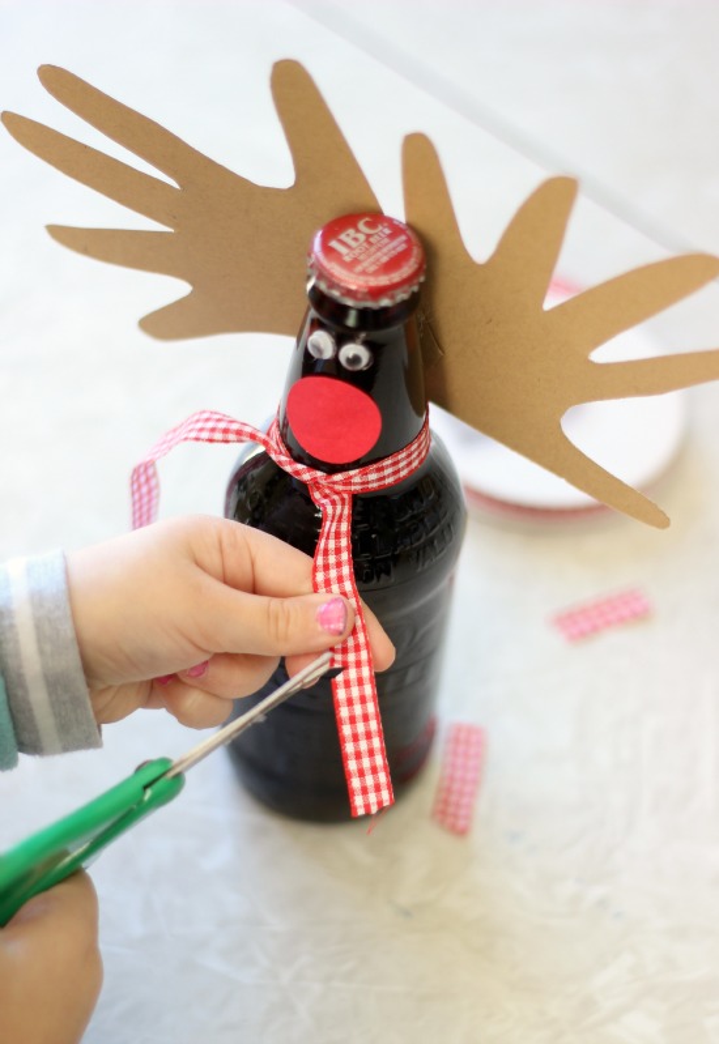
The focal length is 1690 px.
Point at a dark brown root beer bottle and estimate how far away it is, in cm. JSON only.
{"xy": [388, 523], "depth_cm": 50.7}
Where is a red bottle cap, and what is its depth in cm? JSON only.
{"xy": [366, 260], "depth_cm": 45.3}
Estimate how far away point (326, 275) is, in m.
0.451
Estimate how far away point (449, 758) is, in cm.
64.3
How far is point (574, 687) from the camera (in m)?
0.662
